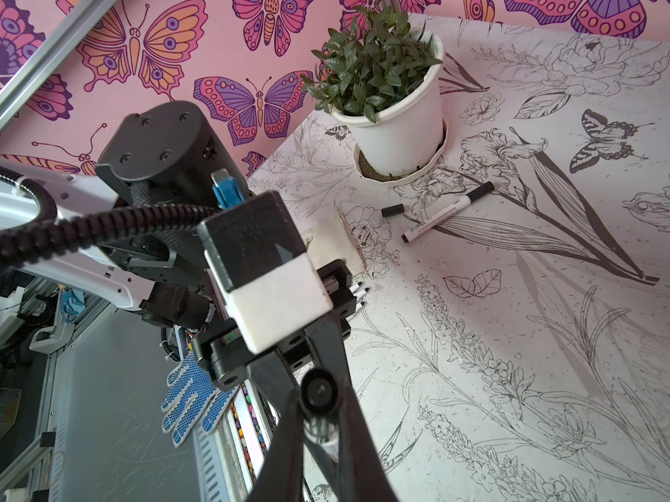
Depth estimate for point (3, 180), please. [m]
About 0.204 m from the camera.
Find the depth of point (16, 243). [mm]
Maybe 68 mm.
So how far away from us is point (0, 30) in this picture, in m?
Somewhere near 0.409 m.
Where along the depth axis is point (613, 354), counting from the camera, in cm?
It's 29.3 cm away.
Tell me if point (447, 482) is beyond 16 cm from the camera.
yes
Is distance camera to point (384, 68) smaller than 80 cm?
yes
